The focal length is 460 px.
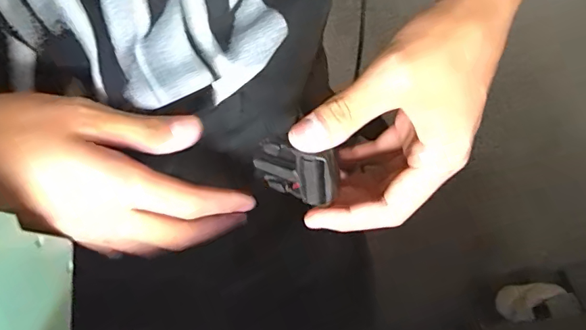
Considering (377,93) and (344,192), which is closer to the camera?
(377,93)

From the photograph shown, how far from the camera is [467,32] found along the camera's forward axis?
23.3 cm

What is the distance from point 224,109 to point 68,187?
0.120 m

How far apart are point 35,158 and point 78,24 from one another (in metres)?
0.073

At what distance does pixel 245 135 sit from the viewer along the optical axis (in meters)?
0.322

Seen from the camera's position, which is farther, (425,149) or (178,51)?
(178,51)

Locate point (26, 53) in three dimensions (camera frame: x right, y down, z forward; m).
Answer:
(-0.142, -0.059, 0.250)

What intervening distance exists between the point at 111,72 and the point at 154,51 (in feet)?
0.092

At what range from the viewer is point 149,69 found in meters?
0.261

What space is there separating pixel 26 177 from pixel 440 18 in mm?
212

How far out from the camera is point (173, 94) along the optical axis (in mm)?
265

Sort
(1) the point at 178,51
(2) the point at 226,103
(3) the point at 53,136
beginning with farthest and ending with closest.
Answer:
(2) the point at 226,103
(1) the point at 178,51
(3) the point at 53,136

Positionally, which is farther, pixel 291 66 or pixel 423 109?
pixel 291 66

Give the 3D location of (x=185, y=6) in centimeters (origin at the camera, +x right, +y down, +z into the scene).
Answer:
(-5.9, -8.7, 25.8)

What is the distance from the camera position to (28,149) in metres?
0.213

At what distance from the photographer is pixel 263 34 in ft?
0.910

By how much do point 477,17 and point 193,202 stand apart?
17.8cm

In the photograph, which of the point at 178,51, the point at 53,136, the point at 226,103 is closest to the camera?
the point at 53,136

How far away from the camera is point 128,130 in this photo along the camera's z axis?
0.792ft

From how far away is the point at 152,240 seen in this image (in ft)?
0.875

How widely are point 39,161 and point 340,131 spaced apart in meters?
0.143

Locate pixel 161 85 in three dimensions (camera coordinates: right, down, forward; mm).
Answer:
(-74, -45, 263)

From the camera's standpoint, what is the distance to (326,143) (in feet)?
0.771
